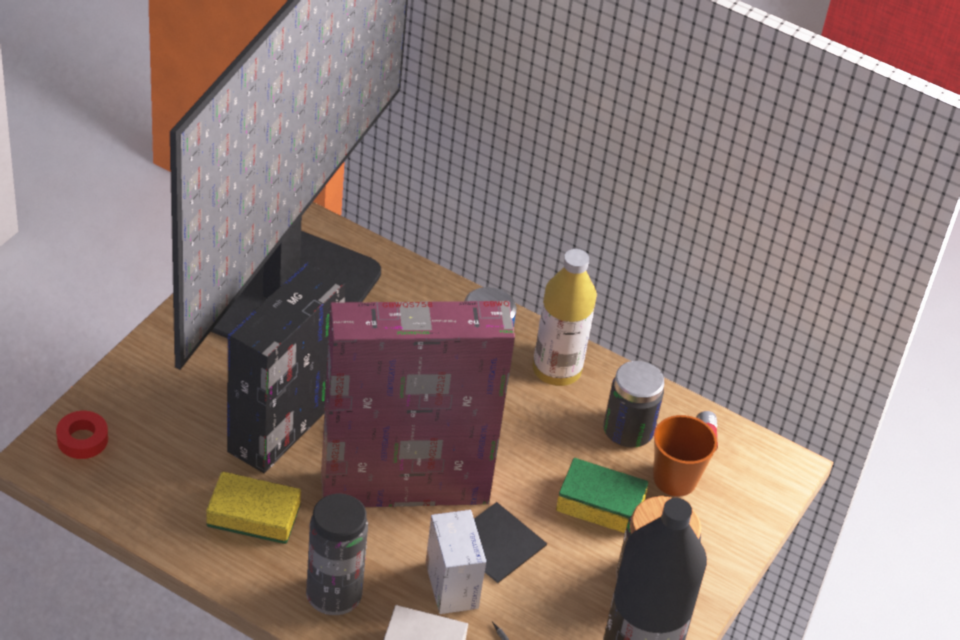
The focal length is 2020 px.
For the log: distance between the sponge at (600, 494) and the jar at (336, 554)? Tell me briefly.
distance from the sponge at (600, 494) to the jar at (336, 554) is roughly 37 centimetres
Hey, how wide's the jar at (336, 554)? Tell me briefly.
From the image, the width of the jar at (336, 554) is estimated at 6 centimetres.
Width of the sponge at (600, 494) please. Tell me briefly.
The breadth of the sponge at (600, 494) is about 9 centimetres.
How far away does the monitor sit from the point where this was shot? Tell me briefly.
Looking through the camera, the monitor is about 240 centimetres away.
